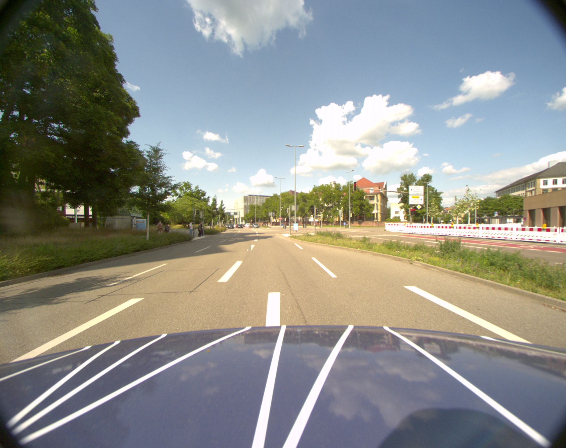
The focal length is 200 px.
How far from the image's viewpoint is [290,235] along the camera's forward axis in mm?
23183

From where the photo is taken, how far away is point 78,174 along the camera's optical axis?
522 inches

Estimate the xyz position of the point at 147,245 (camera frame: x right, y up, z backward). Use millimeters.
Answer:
(-8255, -1182, -12023)

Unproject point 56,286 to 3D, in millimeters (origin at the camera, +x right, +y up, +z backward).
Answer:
(-6737, -1761, -5875)

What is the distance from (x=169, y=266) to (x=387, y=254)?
916cm

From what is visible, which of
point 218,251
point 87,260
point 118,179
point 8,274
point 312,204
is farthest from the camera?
point 312,204

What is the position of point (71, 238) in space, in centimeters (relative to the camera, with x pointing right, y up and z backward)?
(-1698, -97, -1587)

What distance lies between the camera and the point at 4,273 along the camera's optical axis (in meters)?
5.71

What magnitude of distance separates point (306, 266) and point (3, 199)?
93.7ft

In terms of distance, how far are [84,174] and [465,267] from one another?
21.4m

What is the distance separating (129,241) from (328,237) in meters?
14.1

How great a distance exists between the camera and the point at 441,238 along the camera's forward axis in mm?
17935

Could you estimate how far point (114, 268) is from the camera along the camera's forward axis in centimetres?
803

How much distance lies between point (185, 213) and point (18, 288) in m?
43.3

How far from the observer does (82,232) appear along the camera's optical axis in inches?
784

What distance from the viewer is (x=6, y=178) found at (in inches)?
399

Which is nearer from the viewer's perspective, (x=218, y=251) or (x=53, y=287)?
(x=53, y=287)

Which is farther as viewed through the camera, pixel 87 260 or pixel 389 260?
pixel 87 260

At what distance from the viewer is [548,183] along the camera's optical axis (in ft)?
252

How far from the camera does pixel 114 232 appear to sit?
2233cm

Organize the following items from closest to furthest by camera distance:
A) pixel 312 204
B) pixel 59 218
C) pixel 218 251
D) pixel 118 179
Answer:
pixel 218 251 → pixel 118 179 → pixel 59 218 → pixel 312 204

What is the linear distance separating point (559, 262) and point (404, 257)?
607 cm

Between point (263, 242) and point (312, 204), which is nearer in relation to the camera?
point (263, 242)
